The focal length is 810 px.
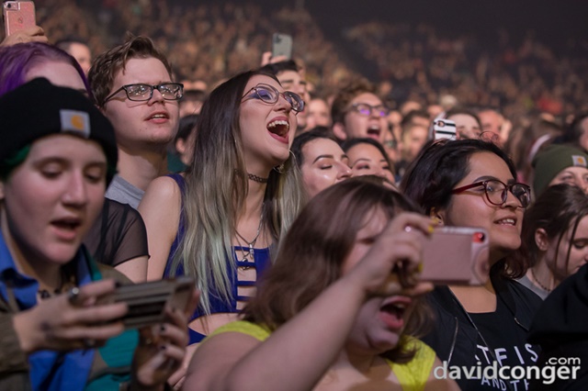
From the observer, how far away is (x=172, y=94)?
346cm

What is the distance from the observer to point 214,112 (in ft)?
10.7

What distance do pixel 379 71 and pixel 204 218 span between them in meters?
12.3

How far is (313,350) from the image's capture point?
154cm

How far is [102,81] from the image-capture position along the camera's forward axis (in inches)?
137

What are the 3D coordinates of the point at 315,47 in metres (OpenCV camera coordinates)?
(0.38, -2.62, 14.36)

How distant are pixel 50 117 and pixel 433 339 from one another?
55.2 inches

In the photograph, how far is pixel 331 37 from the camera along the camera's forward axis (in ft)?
49.1

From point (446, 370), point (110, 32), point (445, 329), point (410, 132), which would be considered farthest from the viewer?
point (110, 32)

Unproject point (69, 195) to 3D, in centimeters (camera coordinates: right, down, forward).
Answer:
(-44, 0, 161)

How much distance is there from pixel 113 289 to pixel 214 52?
1071cm

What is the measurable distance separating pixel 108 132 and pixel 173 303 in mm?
408

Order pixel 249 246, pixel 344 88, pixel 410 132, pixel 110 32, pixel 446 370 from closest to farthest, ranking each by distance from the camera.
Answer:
pixel 446 370, pixel 249 246, pixel 344 88, pixel 410 132, pixel 110 32

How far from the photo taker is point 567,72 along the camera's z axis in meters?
15.5

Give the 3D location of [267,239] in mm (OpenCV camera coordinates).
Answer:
(-102, 171, 3176)

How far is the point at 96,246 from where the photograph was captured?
226 cm

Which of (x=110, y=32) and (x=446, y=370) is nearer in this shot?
(x=446, y=370)

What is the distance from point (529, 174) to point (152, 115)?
3117 millimetres

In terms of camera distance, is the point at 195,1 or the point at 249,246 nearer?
the point at 249,246

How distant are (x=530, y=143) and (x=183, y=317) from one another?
16.7 feet

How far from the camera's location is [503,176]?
10.00 ft

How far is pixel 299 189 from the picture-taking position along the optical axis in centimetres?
334

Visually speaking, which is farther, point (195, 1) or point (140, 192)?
point (195, 1)
